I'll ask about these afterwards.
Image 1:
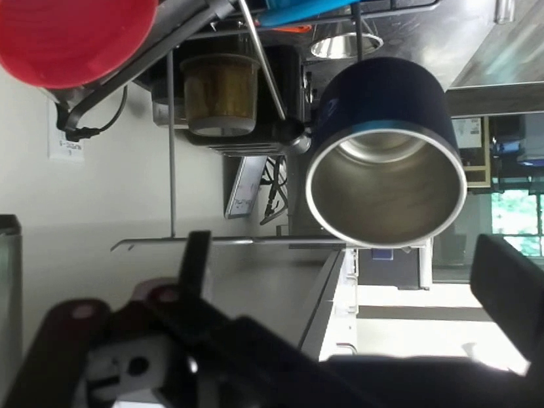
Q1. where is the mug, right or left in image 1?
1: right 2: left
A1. 1

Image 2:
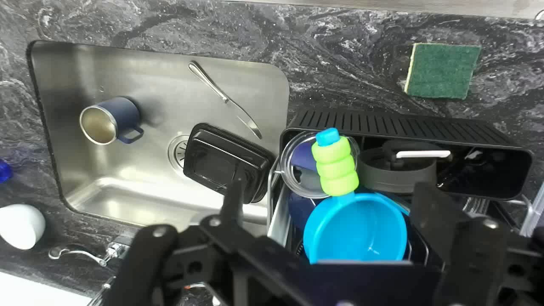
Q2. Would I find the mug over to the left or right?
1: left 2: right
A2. 1

